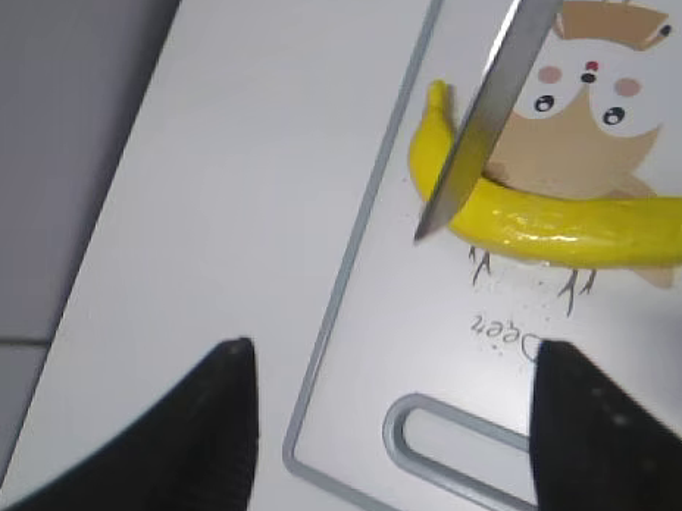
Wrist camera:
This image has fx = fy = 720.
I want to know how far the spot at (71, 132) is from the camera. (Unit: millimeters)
Roughly 508 mm.
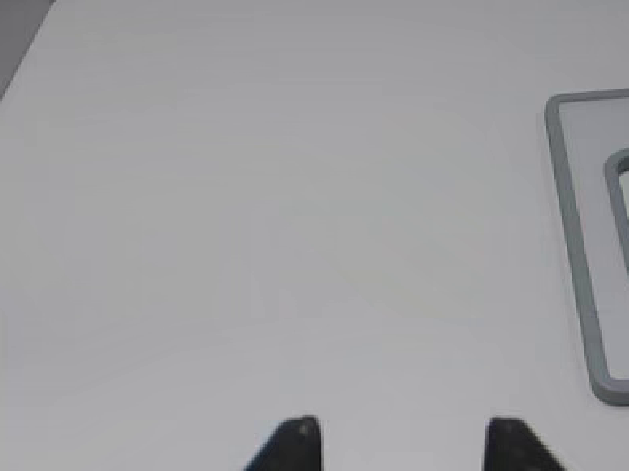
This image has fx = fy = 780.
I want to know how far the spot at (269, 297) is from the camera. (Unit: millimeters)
Roughly 446 mm.
